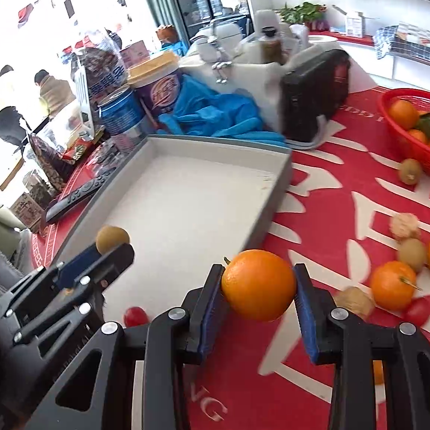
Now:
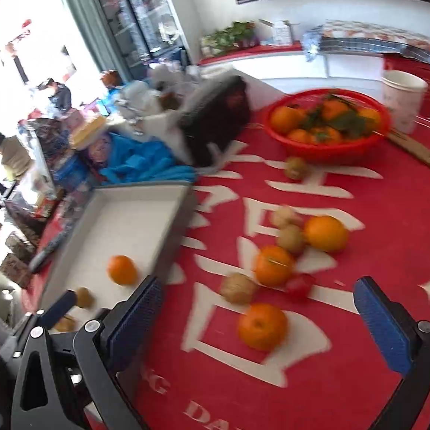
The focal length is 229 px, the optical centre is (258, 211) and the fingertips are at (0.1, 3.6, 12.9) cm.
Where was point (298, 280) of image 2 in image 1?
[419, 305]
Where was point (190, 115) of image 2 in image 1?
[296, 75]
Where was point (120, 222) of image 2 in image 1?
[179, 183]
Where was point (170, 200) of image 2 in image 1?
[265, 170]
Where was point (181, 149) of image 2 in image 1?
[278, 111]
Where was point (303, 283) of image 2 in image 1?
[423, 310]
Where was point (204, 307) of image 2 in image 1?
[296, 320]
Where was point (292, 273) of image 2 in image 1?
[412, 296]
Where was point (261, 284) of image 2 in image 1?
[377, 305]
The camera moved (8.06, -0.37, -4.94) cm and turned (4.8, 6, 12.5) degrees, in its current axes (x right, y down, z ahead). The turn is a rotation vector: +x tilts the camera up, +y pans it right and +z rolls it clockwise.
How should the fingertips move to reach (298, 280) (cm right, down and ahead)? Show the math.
In image 1: (419, 305)
Lens distortion: too large to triangulate
Depth by eye ~ 17.3 cm
Right of the camera ~ 3.2 cm
Down from the camera ~ 5.4 cm
Offset = (right, down, depth) - fingertips = (3.2, 5.4, 17.3) - (0.1, 3.6, 12.9) = (3.1, 1.8, 4.4) cm
Between the fingers? no
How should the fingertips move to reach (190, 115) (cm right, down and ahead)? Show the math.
In image 1: (296, 75)
Lens distortion: too large to triangulate
Depth by eye ~ 26.7 cm
Right of the camera ~ -8.8 cm
Down from the camera ~ -12.3 cm
Offset = (right, down, depth) - fingertips = (-8.8, -12.3, 26.7) - (0.1, 3.6, 12.9) = (-8.9, -15.9, 13.8) cm
Between the fingers? no
